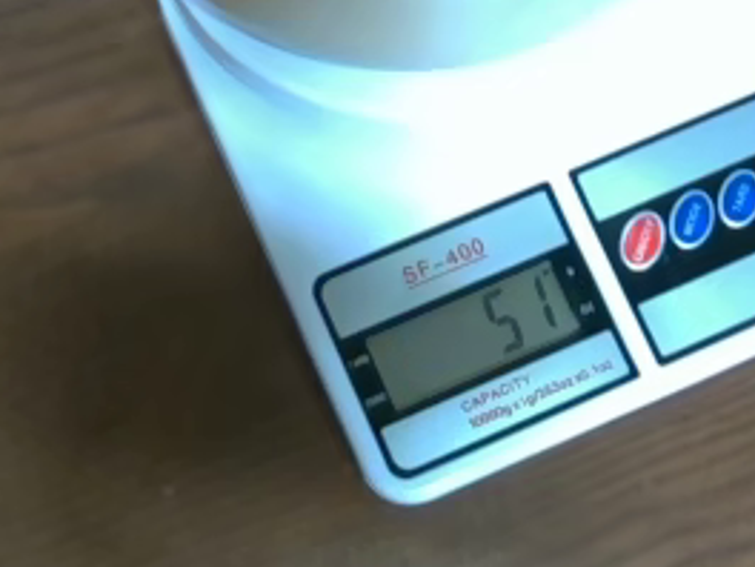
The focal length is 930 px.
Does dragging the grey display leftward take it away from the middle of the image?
no
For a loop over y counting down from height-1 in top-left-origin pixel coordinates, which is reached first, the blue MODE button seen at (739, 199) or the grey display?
the grey display
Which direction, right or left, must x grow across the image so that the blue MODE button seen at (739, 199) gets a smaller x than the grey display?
left
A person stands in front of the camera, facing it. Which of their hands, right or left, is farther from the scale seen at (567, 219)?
right
